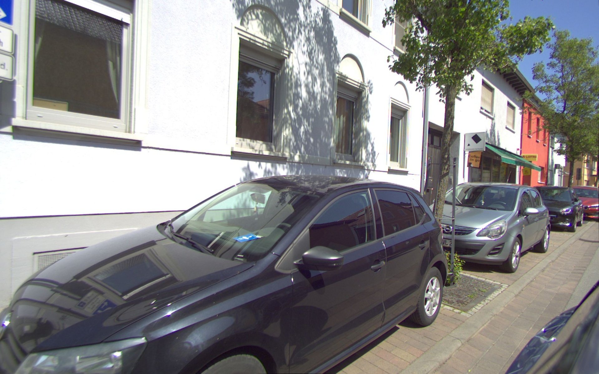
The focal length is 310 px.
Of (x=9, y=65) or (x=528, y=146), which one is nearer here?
(x=9, y=65)

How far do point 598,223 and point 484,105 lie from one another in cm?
669

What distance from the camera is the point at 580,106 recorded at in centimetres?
1317

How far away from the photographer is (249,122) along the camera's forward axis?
6822mm

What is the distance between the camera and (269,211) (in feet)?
11.3

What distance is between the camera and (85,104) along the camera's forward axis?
3.66m

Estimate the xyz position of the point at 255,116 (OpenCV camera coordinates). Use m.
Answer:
(-0.90, -1.47, 7.01)

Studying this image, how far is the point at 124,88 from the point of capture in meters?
3.95

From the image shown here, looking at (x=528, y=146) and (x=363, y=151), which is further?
(x=528, y=146)

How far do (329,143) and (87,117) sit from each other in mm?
4309

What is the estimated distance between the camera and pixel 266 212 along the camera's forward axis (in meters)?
3.32

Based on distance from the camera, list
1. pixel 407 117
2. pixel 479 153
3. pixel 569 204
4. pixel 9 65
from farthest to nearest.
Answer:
pixel 479 153
pixel 569 204
pixel 407 117
pixel 9 65

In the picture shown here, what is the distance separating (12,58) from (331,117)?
5039mm

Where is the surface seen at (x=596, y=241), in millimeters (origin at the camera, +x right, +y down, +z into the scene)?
(8630, 1598, 8863)

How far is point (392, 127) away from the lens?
366 inches

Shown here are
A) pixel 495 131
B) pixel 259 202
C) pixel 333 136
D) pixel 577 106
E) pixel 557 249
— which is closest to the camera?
pixel 259 202

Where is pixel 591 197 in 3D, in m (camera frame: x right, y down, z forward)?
(13.86, 0.64, 14.49)

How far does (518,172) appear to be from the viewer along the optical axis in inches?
738

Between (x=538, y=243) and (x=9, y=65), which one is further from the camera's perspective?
(x=538, y=243)

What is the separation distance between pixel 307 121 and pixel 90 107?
141 inches

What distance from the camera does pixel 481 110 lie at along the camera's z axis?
13.6 meters

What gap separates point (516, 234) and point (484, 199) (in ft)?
6.45

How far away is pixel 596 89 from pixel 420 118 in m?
10.1
